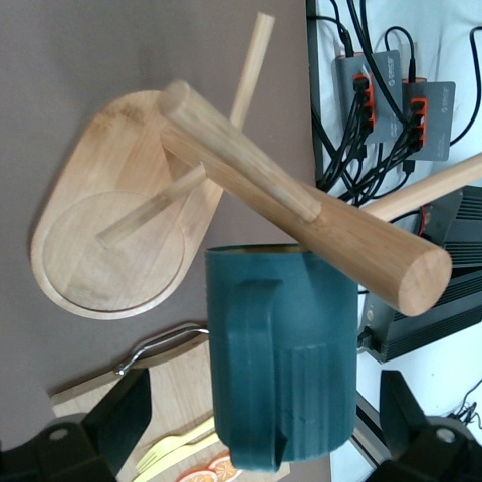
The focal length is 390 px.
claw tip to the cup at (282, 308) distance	39 mm
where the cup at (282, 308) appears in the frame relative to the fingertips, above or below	above
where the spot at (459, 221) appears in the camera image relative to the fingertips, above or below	above
